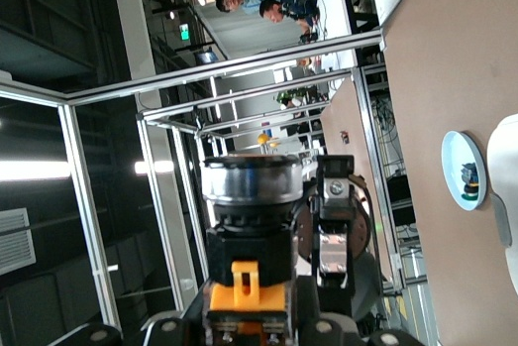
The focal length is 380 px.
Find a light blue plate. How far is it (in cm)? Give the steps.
Location: (460, 151)
Edges: (454, 131), (473, 208)
Size in the image = √((473 − 454)² + (208 − 131)²) = 79 px
Physical size ≈ 17.7 cm
Depth = focal length × physical size ÷ size in the image = 380 × 17.7 ÷ 79 = 85.1 cm
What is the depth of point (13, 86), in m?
1.120
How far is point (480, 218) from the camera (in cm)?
86.2
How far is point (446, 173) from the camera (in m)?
0.947
